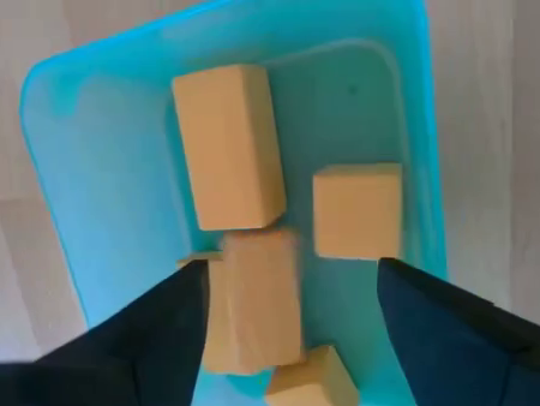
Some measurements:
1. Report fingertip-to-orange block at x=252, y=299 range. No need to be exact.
66 mm
